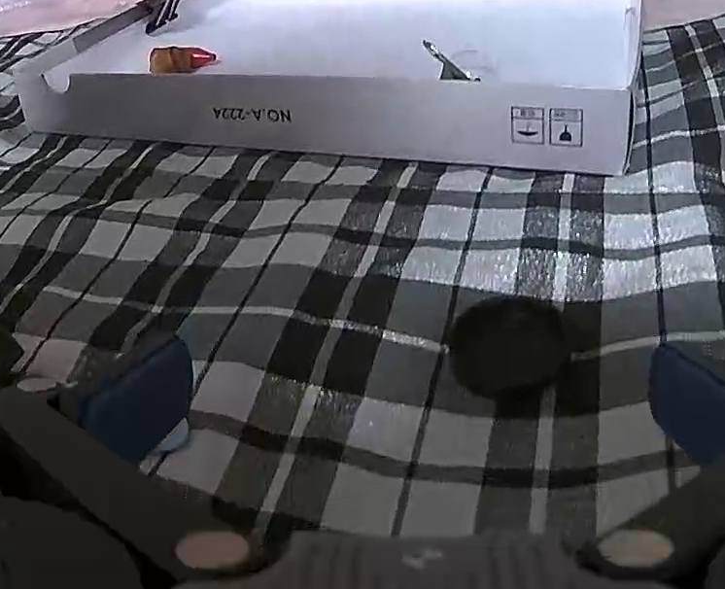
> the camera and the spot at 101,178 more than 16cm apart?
Yep.
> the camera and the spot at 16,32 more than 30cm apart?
Yep.
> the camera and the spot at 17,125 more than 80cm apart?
Nope.
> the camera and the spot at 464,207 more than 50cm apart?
Nope.
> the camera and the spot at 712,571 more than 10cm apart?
Nope.
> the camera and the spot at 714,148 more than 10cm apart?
Yep.
